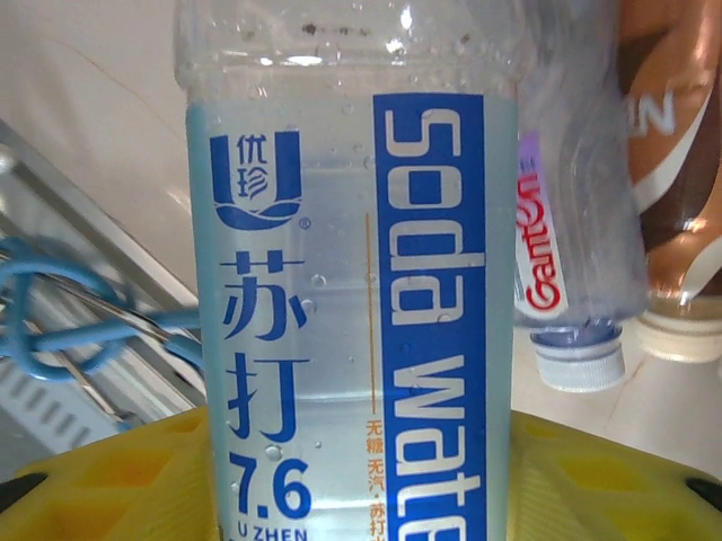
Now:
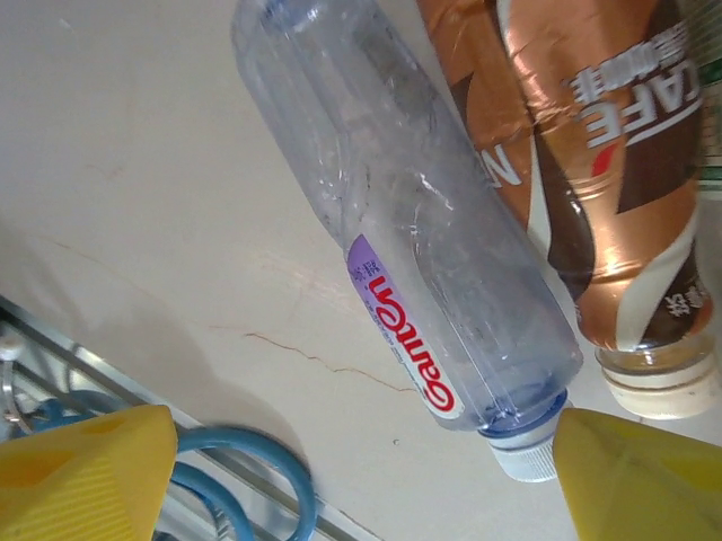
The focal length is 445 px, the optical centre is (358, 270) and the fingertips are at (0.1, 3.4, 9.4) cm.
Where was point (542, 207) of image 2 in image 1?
[679, 159]
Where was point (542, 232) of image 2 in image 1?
[662, 182]
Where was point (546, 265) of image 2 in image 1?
[634, 217]
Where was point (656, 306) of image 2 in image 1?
out of view
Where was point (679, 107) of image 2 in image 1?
out of view
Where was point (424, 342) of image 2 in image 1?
[552, 243]
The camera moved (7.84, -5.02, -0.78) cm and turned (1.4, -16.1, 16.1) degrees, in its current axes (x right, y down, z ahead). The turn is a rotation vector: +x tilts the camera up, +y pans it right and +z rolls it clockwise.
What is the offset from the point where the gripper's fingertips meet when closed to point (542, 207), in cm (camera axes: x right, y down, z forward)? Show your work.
Same point in image 1: (679, 159)
Lens distortion: small
Without the rotation = (679, 159) rotated by (-1.4, 16.1, -16.1) degrees = (856, 11)
Parallax in x = 856 - 542 = 314 px
Pixels from centre = 856 - 358 = 498 px
Depth = (focal length * move right - pixels from centre * move ahead) / parallax = (445 * 7.84 - 498 * (-0.78)) / 314 = (3488.8 - (-388.44)) / 314 = 3877.24 / 314 = 12.3 cm
Right of the camera = (x - centre x) * depth / focal length = (542 - 358) * 12.3 / 445 = 5.1 cm
Down from the camera = (y - centre y) * depth / focal length = (207 - 270) * 12.3 / 445 = -1.7 cm
From the fingertips = (right, down, depth) - fingertips = (5.1, -1.7, 12.3) - (0.1, 3.4, 9.4) = (5.0, -5.1, 2.9) cm
If I closed now, would that point be between the fingertips? no
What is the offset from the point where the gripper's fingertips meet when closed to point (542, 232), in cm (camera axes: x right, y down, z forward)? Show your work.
Same point in image 1: (662, 182)
Lens distortion: small
Without the rotation = (662, 182) rotated by (-1.4, 16.1, -16.1) degrees = (840, 47)
Parallax in x = 840 - 542 = 298 px
Pixels from centre = 840 - 358 = 482 px
Depth = (focal length * move right - pixels from centre * move ahead) / parallax = (445 * 7.84 - 482 * (-0.78)) / 298 = (3488.8 - (-375.96)) / 298 = 3864.76 / 298 = 13.0 cm
Right of the camera = (x - centre x) * depth / focal length = (542 - 358) * 13.0 / 445 = 5.4 cm
Down from the camera = (y - centre y) * depth / focal length = (232 - 270) * 13.0 / 445 = -1.1 cm
From the fingertips = (right, down, depth) - fingertips = (5.4, -1.1, 13.0) - (0.1, 3.4, 9.4) = (5.3, -4.5, 3.6) cm
If I closed now, would that point be between the fingertips? no
